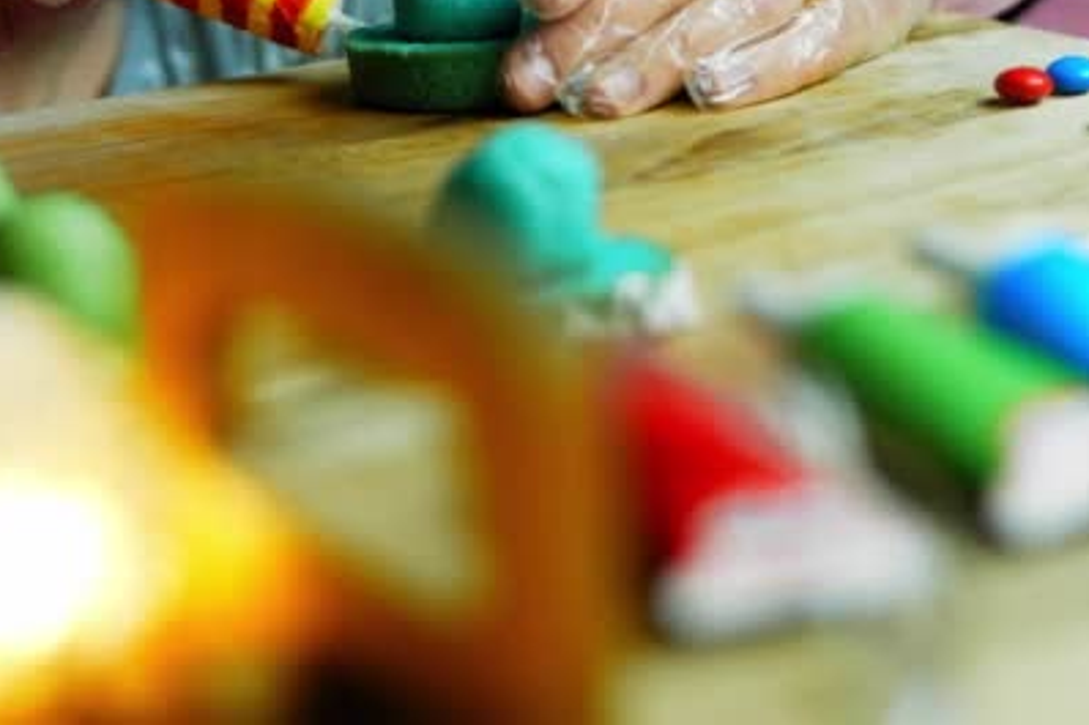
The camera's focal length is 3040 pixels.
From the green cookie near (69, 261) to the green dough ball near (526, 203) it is 107 mm.
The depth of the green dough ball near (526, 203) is 704 mm.
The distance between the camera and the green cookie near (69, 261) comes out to 682 mm.
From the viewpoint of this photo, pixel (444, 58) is 953 mm away.
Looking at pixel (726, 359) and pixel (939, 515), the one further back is pixel (726, 359).
